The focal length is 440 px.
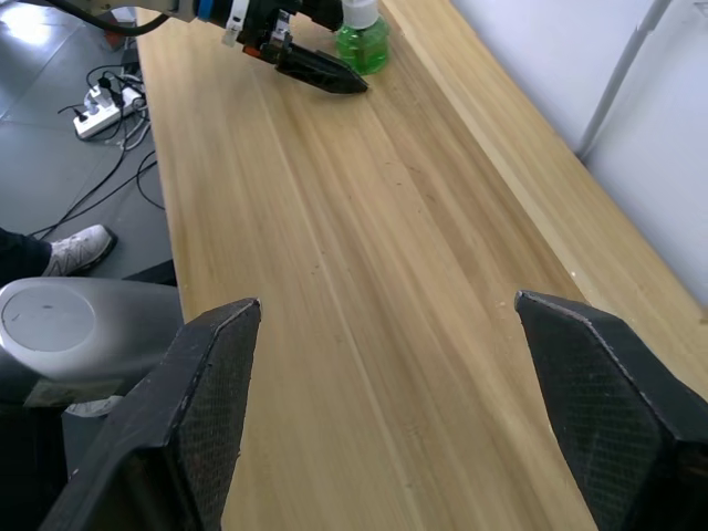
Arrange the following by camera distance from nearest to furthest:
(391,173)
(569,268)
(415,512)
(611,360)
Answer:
(611,360), (415,512), (569,268), (391,173)

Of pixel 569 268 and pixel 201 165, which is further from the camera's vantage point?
pixel 201 165

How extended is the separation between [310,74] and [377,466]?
11.18 inches

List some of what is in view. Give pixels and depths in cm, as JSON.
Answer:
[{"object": "floor strip", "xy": [105, 105], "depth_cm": 127.5}]

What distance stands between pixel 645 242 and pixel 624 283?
3.3cm

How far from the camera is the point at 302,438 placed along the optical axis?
24.5cm

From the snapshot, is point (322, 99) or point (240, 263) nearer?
point (240, 263)

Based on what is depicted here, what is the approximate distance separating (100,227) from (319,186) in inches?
39.55

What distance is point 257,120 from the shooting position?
0.362 metres

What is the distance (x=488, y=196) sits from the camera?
11.70 inches

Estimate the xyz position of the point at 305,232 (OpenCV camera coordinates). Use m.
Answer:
(-0.036, -0.023, 0.305)

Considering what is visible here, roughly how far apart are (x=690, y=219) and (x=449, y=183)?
0.469 feet

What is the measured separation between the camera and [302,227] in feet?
1.009

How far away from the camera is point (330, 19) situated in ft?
1.116

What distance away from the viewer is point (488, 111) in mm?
330

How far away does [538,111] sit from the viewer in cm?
33.5

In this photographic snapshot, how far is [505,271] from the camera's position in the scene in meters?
0.272

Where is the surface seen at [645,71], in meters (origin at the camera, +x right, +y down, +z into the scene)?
(0.155, -0.105, 0.230)
